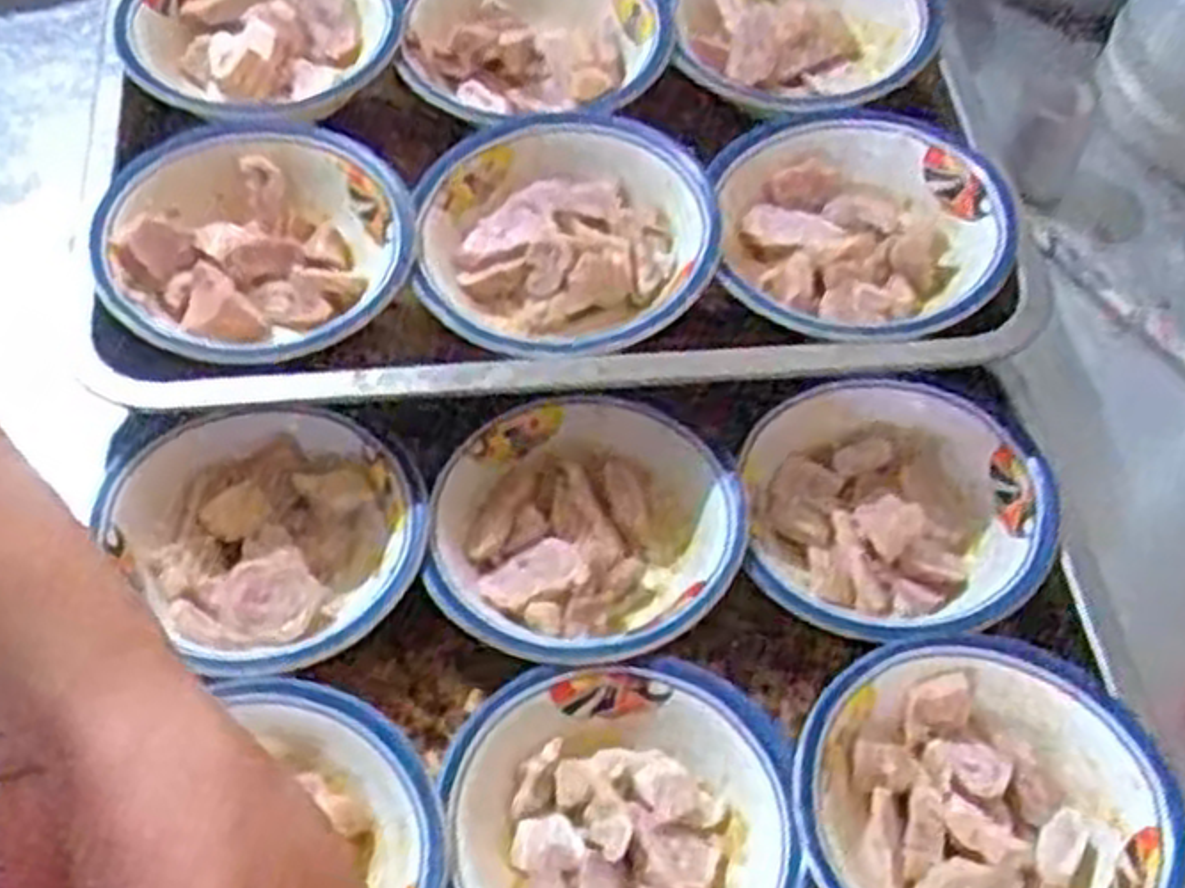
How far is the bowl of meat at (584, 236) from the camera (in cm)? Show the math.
Edges: (415, 238), (720, 238)
Real span ≈ 12.9 cm
Span in pixels = 720 - 415 = 305 px
Focal length ≈ 1340 px
Depth = focal length · real span / span in pixels = 1340 · 12.9 / 305 = 56.7 cm
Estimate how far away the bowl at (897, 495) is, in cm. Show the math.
Edges: (747, 509), (1059, 509)
Real span ≈ 12.7 cm
Span in pixels = 1059 - 747 = 312 px
Depth = focal length · real span / span in pixels = 1340 · 12.7 / 312 = 54.5 cm
